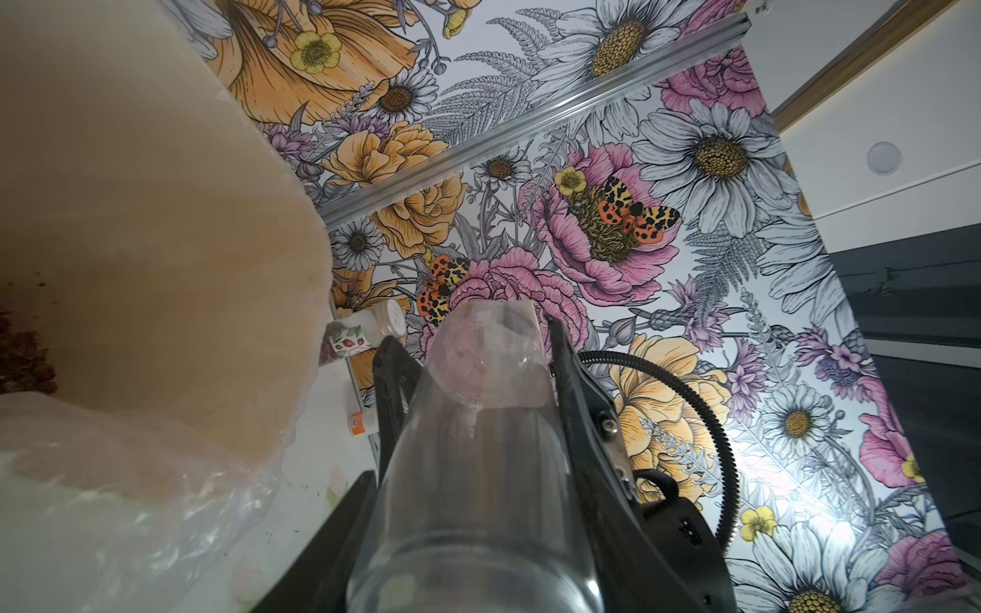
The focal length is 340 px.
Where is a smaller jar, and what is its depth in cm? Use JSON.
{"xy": [352, 335], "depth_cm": 58.3}
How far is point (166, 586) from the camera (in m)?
0.110
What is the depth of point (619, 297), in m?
0.704
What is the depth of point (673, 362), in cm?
68.4
